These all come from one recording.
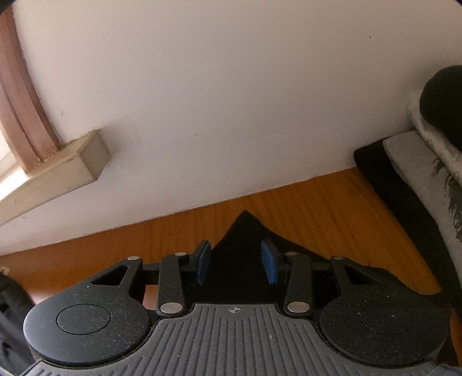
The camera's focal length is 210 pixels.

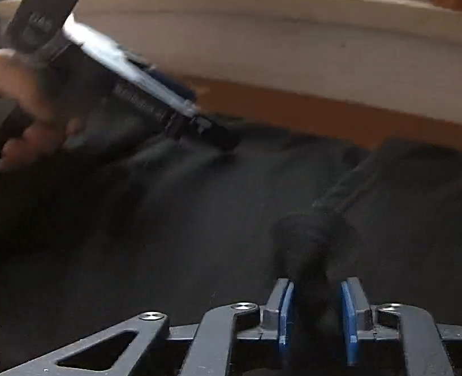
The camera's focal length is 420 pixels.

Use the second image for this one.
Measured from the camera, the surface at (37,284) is 9 inches away.
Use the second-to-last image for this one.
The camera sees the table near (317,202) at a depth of 8 inches.
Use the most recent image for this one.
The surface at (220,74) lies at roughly 20 inches from the camera.
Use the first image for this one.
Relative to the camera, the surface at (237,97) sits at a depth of 6 inches.
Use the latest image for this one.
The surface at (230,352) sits 3 inches from the camera.
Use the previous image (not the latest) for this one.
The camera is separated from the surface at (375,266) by 5 inches.
